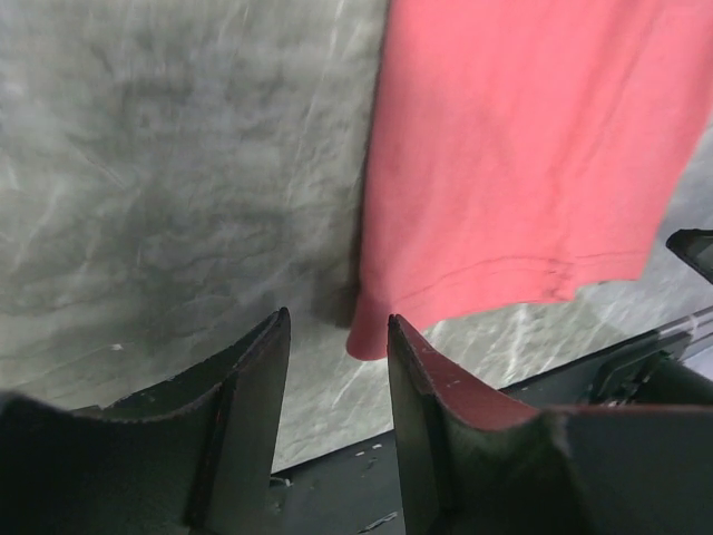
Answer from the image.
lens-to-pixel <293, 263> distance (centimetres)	14.8
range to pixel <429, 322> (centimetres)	19.4
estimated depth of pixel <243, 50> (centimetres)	11.0
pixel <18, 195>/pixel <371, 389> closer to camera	pixel <18, 195>
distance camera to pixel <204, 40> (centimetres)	10.4
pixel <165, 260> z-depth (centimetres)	12.3
